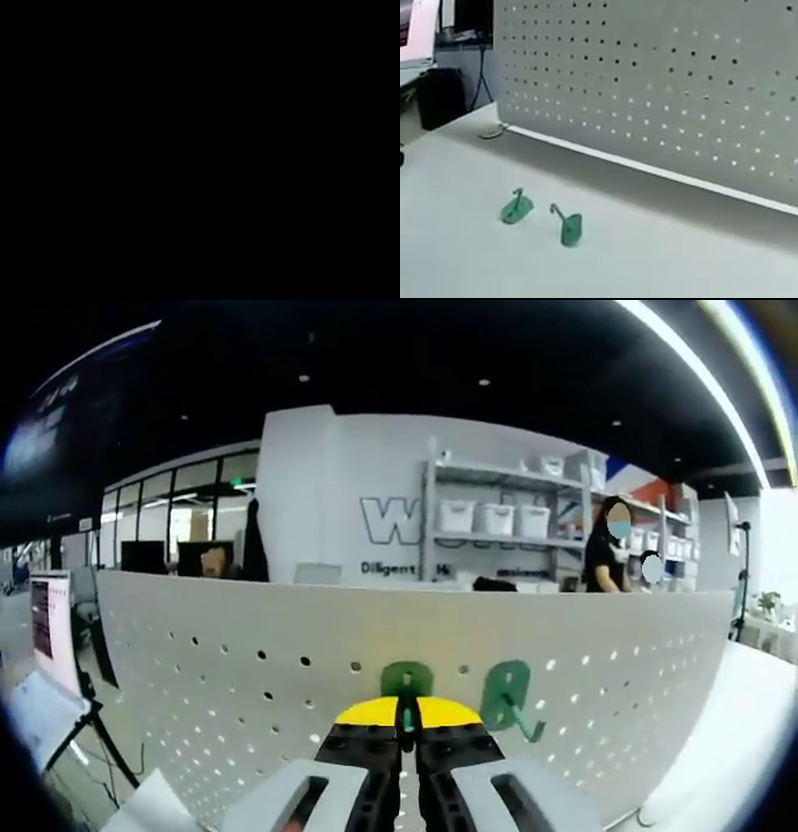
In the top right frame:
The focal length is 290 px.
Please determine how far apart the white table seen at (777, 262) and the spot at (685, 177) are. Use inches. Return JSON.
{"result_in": 7.1}
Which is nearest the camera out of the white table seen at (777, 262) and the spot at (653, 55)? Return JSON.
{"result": "white table seen at (777, 262)"}
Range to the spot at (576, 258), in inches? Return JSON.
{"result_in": 11.2}
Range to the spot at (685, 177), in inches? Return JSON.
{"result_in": 15.9}
